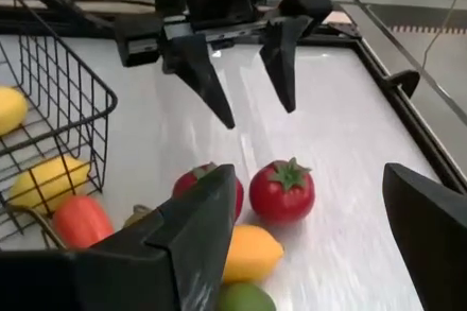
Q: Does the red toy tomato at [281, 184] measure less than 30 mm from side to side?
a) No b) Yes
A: a) No
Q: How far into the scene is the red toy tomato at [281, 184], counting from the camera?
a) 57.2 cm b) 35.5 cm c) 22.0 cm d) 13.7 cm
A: b) 35.5 cm
